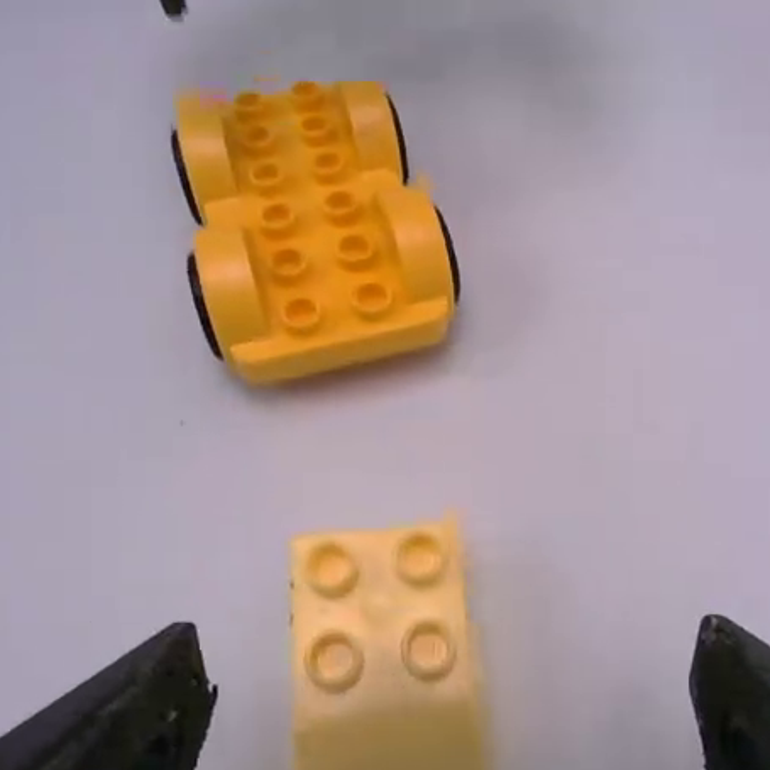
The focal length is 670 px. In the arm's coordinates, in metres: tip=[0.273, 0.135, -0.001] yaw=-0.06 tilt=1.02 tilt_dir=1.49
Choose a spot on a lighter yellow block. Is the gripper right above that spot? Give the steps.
Lighter yellow block: at (388, 711)
Where the gripper would land: (447, 684)
Offset right in the image ≈ -0.010 m
Offset up in the image ≈ -0.005 m
Image right, in the arm's axes = (cos(yaw), sin(yaw)) = (cos(-0.06), sin(-0.06)) = (0.998, -0.060)
Image up, in the arm's axes = (-sin(yaw), cos(yaw)) = (0.060, 0.998)
Move = offset right * image right + offset up * image up = -0.010 * (0.998, -0.060) + (-0.005) * (0.060, 0.998) = (-0.010, -0.004) m
New position = tip + move = (0.273, 0.135) + (-0.010, -0.004) = (0.263, 0.131) m
Distance to move = sqrt((-0.010)^2 + (-0.004)^2) = 0.011 m
Lined up (within 0.02 m)? 0.011 < 0.02, so yes
